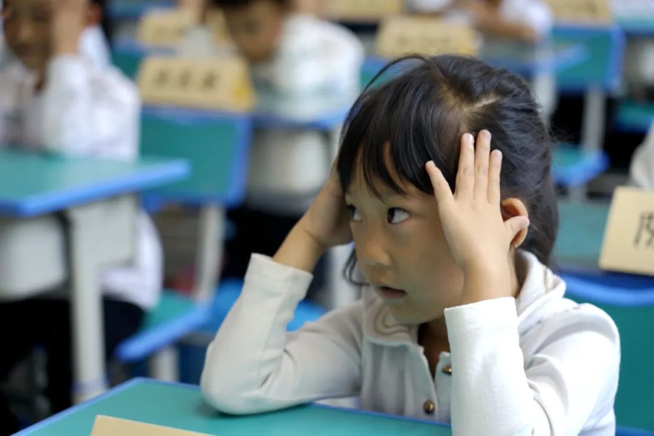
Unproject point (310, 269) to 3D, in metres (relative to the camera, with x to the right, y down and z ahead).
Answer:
(-0.02, 0.06, 1.84)

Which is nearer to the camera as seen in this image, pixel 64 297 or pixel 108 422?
pixel 108 422

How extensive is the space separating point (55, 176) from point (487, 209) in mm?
1623

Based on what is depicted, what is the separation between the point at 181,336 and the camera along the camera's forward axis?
3.83 meters

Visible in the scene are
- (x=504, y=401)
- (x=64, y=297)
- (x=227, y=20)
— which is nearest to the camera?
(x=504, y=401)

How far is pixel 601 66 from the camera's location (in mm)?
6758

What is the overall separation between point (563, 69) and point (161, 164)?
12.3 ft

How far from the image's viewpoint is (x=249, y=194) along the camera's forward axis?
467 centimetres

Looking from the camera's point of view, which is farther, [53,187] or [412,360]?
[53,187]

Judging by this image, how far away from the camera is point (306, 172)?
4.48 m

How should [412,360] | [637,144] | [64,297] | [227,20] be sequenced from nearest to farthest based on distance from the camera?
1. [412,360]
2. [64,297]
3. [227,20]
4. [637,144]

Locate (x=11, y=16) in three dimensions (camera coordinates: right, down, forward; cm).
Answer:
(-66, -42, 344)

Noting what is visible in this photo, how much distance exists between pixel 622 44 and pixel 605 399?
20.3 ft

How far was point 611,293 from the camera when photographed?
1912mm

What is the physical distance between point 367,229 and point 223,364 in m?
0.23

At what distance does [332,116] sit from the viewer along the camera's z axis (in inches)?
172

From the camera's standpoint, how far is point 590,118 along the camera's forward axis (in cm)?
714

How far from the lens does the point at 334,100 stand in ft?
16.2

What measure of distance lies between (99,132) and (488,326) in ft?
7.61

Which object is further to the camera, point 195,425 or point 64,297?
point 64,297

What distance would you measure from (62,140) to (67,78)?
0.20m

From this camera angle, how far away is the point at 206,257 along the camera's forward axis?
3994 millimetres

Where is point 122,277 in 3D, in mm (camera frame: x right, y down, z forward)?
(-420, 123, 3405)
